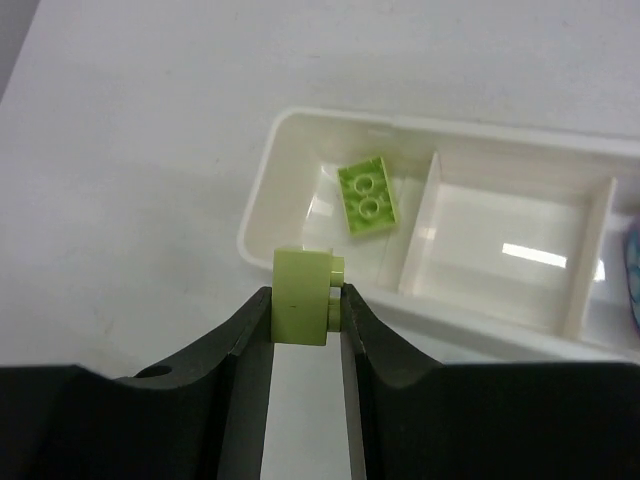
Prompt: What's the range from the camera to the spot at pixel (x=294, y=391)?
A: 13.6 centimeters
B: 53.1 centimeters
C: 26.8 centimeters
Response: C: 26.8 centimeters

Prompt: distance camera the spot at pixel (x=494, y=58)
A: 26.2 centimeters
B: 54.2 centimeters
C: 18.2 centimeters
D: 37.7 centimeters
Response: A: 26.2 centimeters

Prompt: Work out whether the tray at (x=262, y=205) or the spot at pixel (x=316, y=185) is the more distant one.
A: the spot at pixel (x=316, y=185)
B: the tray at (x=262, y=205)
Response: A: the spot at pixel (x=316, y=185)

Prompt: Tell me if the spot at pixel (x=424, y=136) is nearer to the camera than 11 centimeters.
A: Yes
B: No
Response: B: No

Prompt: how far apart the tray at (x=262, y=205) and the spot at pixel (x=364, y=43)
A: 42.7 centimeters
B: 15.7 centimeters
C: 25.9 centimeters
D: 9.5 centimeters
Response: B: 15.7 centimeters

